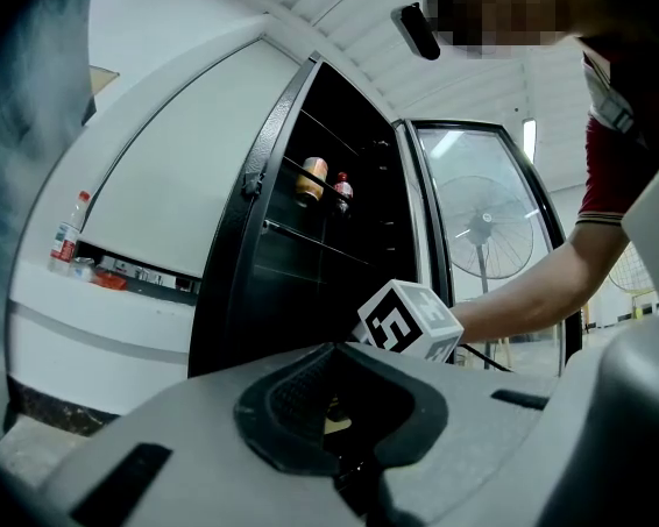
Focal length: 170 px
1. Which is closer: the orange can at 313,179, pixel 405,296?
Pixel 405,296 is closer.
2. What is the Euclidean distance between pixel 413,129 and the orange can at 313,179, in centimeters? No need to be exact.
Roughly 42 cm.
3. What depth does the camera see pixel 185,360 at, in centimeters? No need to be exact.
Roughly 33 cm from the viewpoint.
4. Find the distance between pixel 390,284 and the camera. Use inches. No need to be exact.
Approximately 6 in.
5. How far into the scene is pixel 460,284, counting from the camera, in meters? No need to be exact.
Approximately 0.36 m.
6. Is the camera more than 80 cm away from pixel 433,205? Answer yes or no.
no
